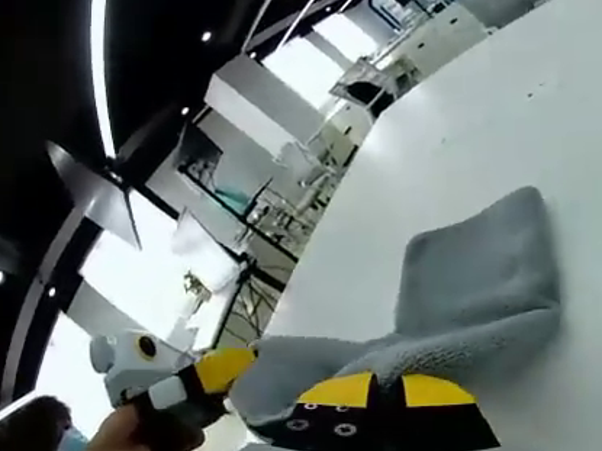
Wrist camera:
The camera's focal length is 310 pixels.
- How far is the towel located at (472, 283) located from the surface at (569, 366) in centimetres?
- 12.9cm
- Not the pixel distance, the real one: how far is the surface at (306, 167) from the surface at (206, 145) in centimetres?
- 173.6cm
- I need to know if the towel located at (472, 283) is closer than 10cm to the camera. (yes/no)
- No
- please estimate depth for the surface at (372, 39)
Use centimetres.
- 602.5cm
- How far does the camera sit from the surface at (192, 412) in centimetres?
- 19.9cm
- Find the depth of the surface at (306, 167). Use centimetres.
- 350.7cm
